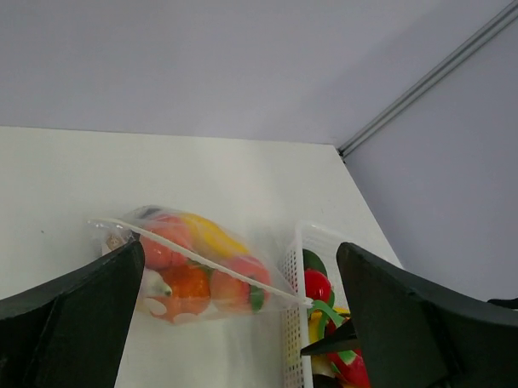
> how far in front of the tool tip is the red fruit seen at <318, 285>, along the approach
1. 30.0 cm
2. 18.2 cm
2.
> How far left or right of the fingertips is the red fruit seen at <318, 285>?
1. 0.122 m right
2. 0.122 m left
1.
